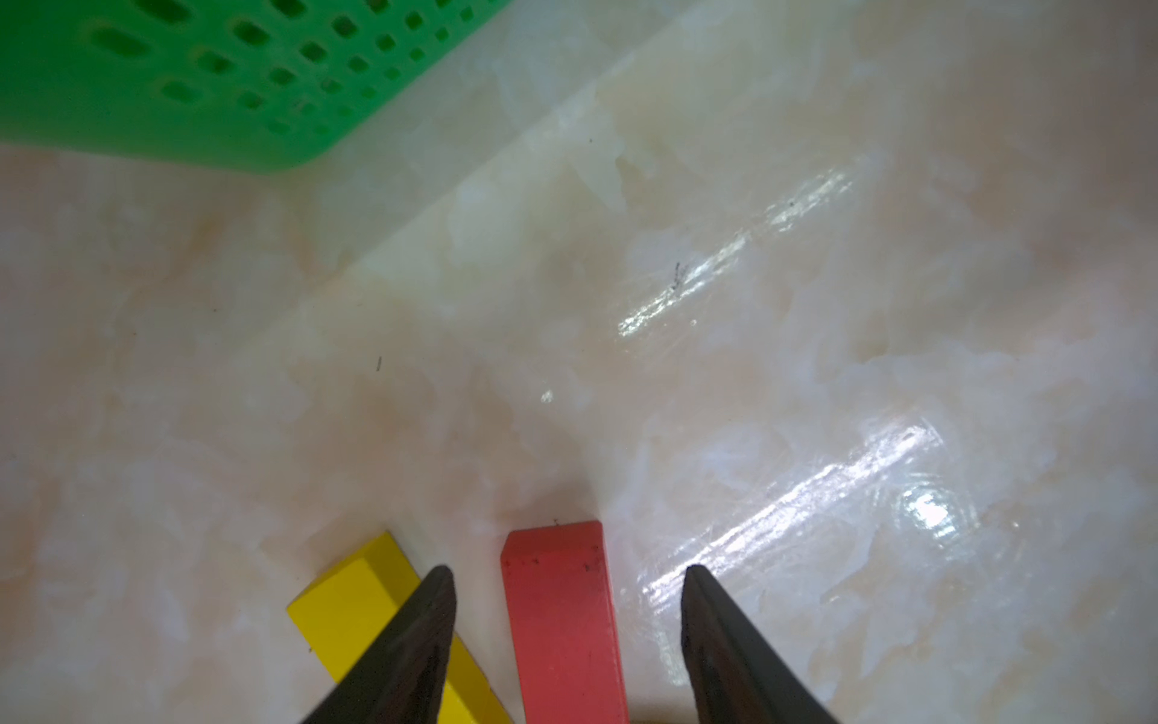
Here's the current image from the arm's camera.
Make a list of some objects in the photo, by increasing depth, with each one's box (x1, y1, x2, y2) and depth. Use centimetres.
- red block: [501, 521, 628, 724]; 11.4 cm
- yellow block: [287, 533, 510, 724]; 11.7 cm

